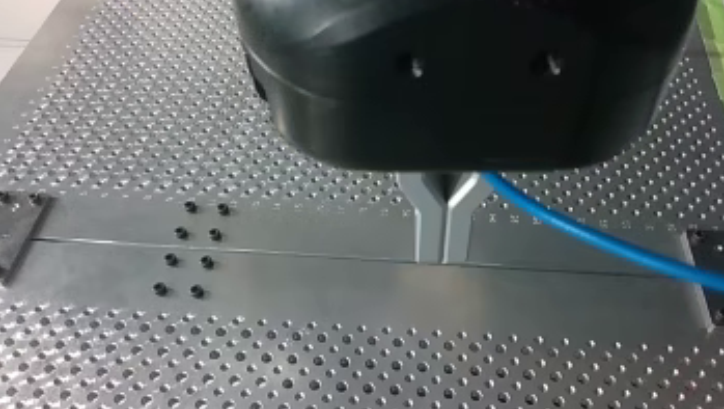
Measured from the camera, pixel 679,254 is 0.54 m away.
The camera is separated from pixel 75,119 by 0.67 m.
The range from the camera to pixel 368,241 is 0.56 m.
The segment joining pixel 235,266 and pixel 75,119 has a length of 0.27 m.
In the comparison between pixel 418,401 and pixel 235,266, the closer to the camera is pixel 418,401.
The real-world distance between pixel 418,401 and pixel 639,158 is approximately 0.34 m.
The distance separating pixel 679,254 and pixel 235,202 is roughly 0.40 m.
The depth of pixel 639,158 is 0.62 m.
